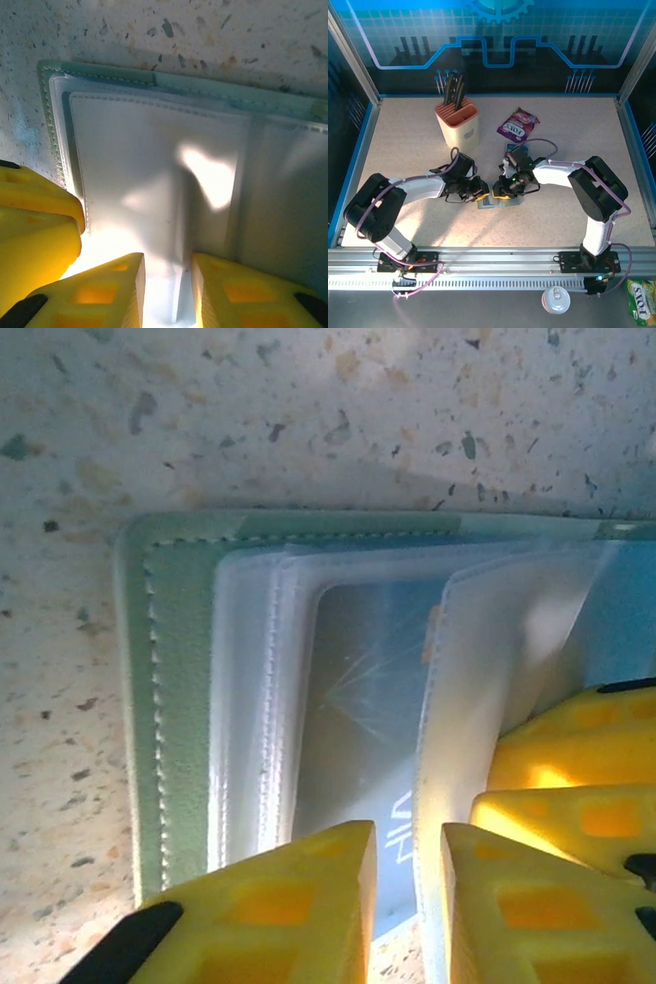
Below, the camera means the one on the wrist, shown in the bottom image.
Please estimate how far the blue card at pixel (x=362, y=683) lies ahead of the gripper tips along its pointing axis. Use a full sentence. Along the gripper's pointing direction, the blue card at pixel (x=362, y=683) lies ahead of the fingertips by 1 centimetre.
